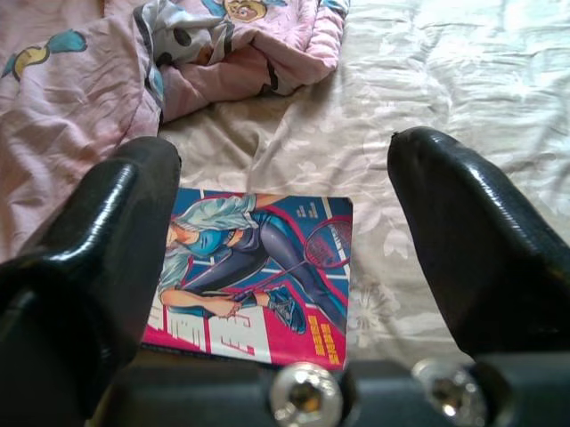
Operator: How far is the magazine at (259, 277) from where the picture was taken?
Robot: 28.5 centimetres from the camera.
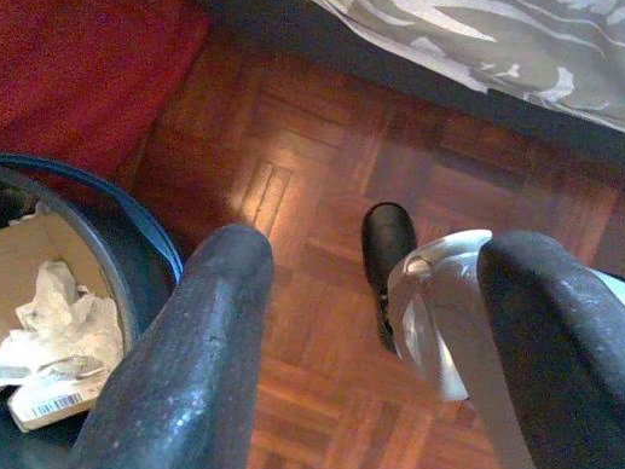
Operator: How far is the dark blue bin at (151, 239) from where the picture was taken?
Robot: 46.4 centimetres from the camera.
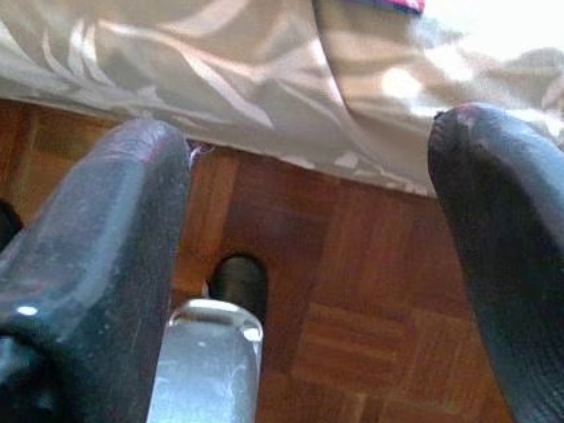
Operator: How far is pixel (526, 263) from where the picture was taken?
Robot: 6.7 centimetres from the camera.
